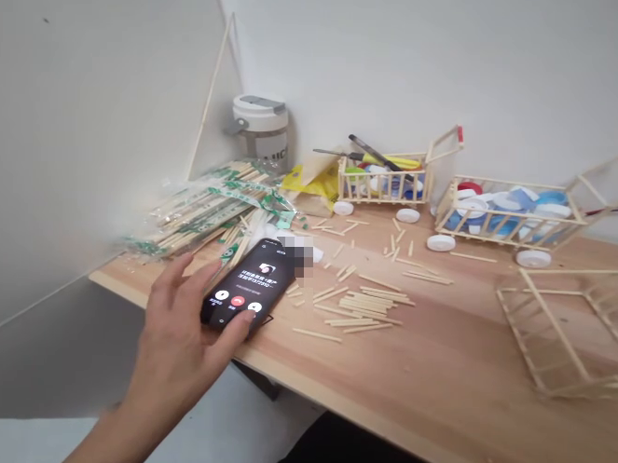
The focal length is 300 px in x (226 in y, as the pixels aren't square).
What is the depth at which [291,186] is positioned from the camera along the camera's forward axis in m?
0.455

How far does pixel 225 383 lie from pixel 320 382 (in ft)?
1.873

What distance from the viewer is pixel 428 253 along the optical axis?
1.288 ft

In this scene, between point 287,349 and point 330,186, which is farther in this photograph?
point 330,186

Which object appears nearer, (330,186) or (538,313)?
(538,313)

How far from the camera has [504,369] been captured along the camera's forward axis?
10.95 inches

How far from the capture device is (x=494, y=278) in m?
0.357

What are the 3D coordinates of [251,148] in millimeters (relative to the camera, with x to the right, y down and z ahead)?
(-105, -197, 525)

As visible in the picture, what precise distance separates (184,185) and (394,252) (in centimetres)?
32.2

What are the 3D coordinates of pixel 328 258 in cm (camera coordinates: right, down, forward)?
(2.5, 4.7, 39.0)

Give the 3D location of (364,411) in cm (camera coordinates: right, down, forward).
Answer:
(4.6, 19.9, 25.2)

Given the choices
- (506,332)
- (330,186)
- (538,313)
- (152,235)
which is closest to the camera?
(538,313)

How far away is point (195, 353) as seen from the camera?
231mm

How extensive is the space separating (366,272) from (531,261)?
19.6cm

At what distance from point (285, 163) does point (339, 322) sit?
1.186 feet

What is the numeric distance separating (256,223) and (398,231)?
0.677 ft

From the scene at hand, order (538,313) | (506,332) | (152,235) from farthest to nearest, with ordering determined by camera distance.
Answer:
(152,235)
(506,332)
(538,313)

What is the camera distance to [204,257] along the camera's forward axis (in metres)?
0.409

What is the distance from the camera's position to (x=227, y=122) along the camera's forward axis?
0.449 m

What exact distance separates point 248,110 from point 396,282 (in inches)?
14.32

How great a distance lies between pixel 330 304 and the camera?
33.5cm

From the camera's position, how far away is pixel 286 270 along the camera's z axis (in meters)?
0.365
